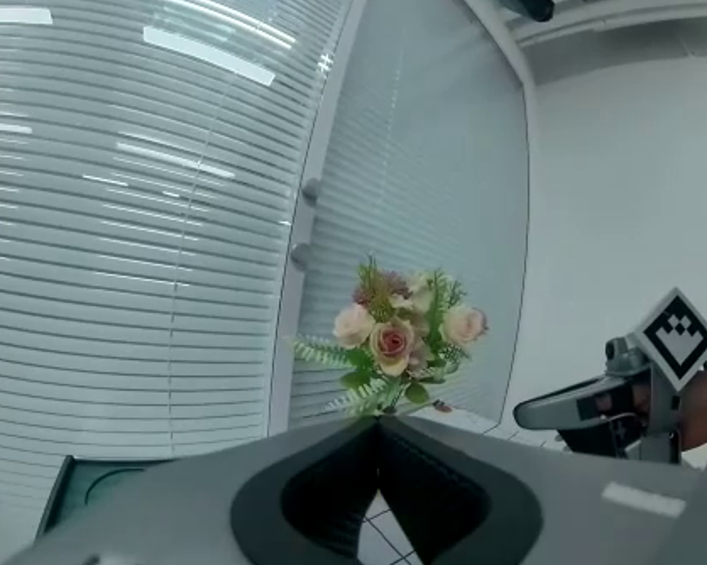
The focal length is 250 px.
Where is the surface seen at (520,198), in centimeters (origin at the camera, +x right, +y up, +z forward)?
(75.8, 39.8, 100.7)

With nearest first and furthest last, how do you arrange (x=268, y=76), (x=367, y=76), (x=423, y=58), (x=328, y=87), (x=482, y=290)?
(x=268, y=76) < (x=328, y=87) < (x=367, y=76) < (x=423, y=58) < (x=482, y=290)

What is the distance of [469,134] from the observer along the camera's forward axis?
2.416 ft

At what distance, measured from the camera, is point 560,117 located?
113.0cm

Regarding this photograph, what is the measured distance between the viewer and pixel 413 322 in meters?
0.225

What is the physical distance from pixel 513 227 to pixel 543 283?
1.205 ft

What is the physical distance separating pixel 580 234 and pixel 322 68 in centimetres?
131.7

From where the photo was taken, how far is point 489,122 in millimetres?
830

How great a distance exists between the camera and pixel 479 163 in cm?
77.5

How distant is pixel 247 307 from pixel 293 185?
215mm

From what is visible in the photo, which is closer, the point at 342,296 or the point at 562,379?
the point at 342,296

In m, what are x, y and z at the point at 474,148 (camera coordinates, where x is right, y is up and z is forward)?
(0.399, 0.463, 0.755)

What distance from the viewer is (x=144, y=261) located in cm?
30.3

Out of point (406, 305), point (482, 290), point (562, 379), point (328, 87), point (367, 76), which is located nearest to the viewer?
point (406, 305)

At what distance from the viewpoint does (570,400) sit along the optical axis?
16.3 centimetres

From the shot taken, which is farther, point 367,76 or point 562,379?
point 562,379

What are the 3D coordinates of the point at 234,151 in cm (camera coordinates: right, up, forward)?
(-18.7, 20.4, 36.2)

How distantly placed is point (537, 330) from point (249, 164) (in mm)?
1294

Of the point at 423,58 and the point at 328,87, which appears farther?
the point at 423,58

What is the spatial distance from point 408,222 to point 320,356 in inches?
17.11

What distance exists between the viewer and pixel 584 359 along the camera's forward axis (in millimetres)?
855

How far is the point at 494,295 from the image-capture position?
871 mm

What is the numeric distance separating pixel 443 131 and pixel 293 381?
75.3 centimetres
